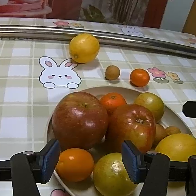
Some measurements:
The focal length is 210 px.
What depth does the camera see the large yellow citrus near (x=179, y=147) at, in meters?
0.208
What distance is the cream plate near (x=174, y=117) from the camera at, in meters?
0.291
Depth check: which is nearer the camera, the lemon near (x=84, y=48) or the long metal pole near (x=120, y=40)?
lemon
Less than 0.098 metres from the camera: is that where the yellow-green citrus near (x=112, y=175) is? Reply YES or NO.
NO
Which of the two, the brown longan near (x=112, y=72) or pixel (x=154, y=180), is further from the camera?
brown longan near (x=112, y=72)
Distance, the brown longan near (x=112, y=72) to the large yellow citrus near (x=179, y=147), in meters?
0.189
